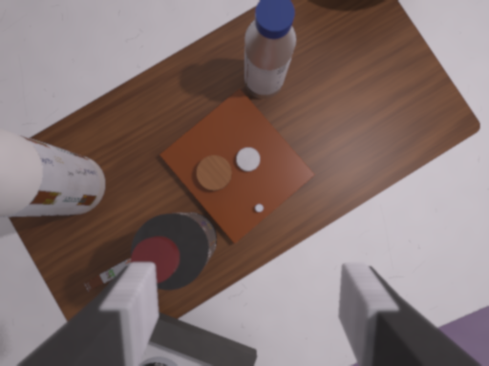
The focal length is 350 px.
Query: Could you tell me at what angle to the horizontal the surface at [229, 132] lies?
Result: Approximately 0°.
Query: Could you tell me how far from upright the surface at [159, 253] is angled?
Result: Approximately 90°.
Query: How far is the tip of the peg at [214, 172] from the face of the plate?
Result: Approximately 12 mm.
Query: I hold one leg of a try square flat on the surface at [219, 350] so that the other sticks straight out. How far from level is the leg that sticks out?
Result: Approximately 90°.
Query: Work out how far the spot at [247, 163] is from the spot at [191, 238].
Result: Approximately 136 mm.
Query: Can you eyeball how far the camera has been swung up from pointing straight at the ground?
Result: Approximately 4°.
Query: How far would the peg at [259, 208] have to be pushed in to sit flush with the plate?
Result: Approximately 8 mm.
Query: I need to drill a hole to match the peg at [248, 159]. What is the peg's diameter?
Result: Approximately 25 mm.
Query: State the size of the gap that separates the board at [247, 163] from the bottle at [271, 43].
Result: Approximately 8 mm.
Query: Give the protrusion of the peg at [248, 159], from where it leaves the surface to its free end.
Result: Approximately 8 mm.
